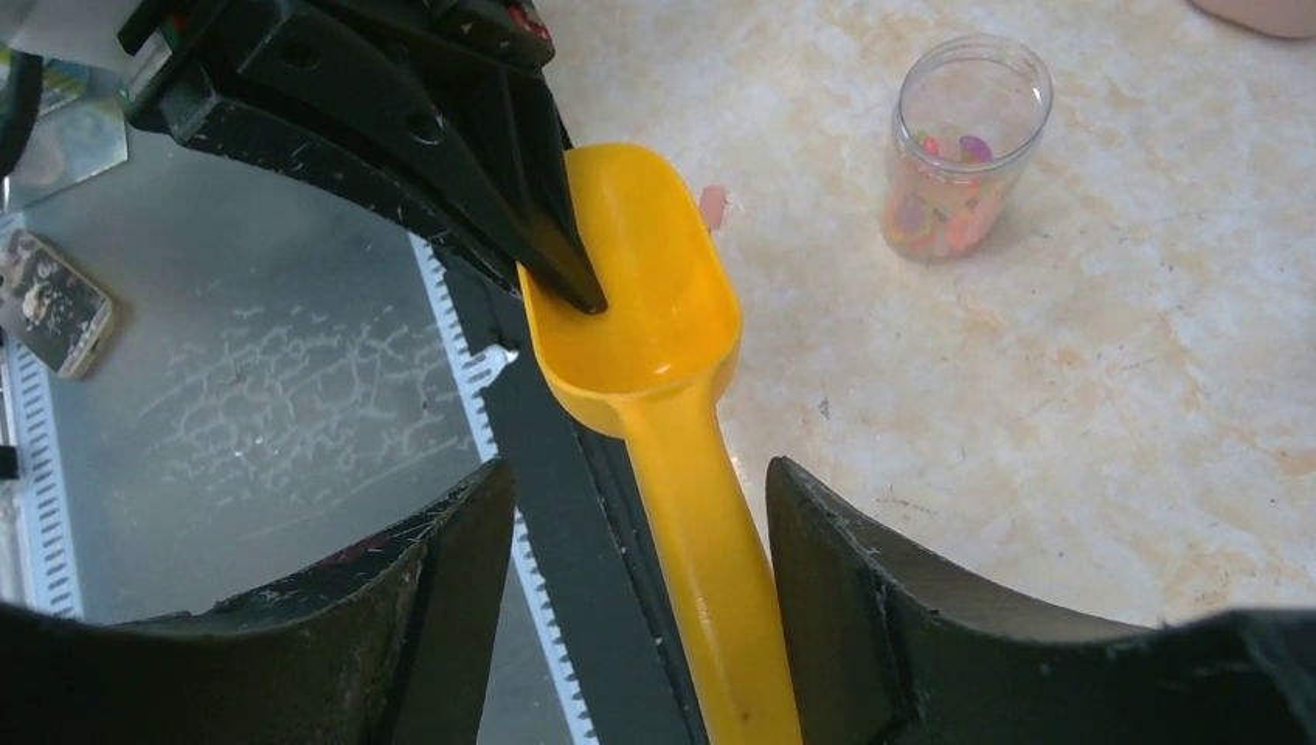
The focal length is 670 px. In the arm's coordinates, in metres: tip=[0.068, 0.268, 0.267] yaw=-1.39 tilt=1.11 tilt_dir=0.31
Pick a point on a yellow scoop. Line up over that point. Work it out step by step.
Yellow scoop: at (637, 363)
Going straight down, the gripper lands at: (649, 472)
Gap right in the image ≈ -0.019 m
Gap up in the image ≈ 0.040 m
Image right, in the arm's axes = (cos(yaw), sin(yaw)) = (cos(-1.39), sin(-1.39)) = (0.180, -0.984)
Image up, in the arm's axes = (-sin(yaw), cos(yaw)) = (0.984, 0.180)
Move = gap right * image right + gap up * image up = -0.019 * (0.180, -0.984) + 0.040 * (0.984, 0.180) = (0.036, 0.026) m
New position = tip + move = (0.068, 0.268) + (0.036, 0.026) = (0.104, 0.294) m
Length of the move = sqrt(0.036^2 + 0.026^2) = 0.044 m
Lined up before moving (within 0.02 m)? 0.044 >= 0.02, so no
